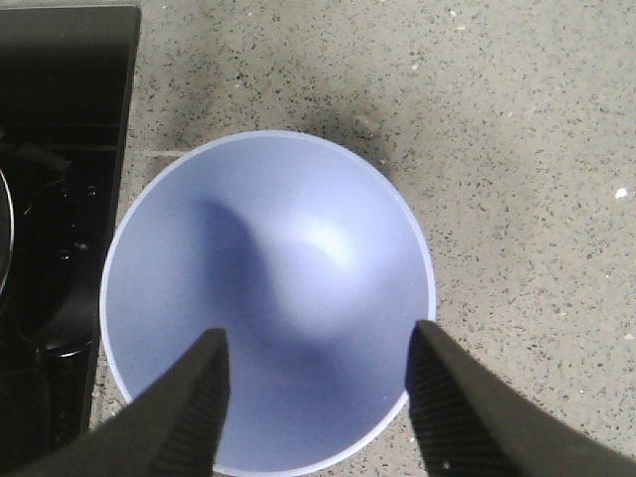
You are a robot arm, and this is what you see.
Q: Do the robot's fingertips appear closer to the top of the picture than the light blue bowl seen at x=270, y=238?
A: no
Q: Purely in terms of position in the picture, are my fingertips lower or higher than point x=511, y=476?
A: higher
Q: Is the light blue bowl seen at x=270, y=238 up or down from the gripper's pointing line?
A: down
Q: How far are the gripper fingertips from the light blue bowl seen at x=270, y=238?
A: ~6.5 inches
